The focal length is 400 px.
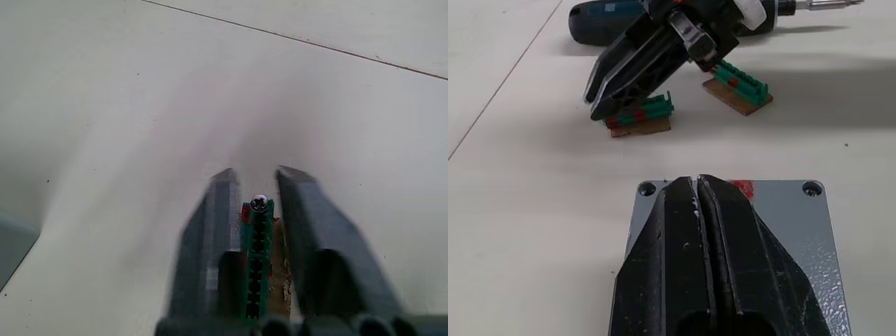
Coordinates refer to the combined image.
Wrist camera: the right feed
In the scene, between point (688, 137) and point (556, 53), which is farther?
point (556, 53)

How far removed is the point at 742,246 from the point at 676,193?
20 millimetres

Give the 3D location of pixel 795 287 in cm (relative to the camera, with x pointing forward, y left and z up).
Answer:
(6.4, -2.0, -1.9)

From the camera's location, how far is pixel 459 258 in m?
0.214

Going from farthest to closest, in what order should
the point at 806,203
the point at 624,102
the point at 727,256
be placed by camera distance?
the point at 624,102 > the point at 806,203 > the point at 727,256

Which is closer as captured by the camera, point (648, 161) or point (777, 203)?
point (777, 203)

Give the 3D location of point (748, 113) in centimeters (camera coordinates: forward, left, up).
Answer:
(26.9, -5.2, 3.7)

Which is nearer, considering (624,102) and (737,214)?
(737,214)

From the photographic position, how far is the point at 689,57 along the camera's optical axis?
22.5cm

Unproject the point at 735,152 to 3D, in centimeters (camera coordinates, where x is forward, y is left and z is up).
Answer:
(24.8, -4.0, 1.0)

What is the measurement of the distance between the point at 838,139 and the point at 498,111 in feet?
0.787

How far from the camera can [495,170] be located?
0.254 meters

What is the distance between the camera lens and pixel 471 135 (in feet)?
0.912

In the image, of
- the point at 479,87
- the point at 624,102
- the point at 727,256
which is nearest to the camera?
the point at 727,256

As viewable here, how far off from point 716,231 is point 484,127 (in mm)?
259

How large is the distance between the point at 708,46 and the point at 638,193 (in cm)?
8.9

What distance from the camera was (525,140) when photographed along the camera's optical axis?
270mm

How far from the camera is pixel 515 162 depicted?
257 mm

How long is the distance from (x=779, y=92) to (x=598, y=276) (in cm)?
17.7

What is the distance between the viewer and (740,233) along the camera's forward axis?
0.231ft

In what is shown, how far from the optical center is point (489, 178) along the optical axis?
9.86 inches

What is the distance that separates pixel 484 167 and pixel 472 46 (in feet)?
0.524

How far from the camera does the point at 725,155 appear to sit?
247mm
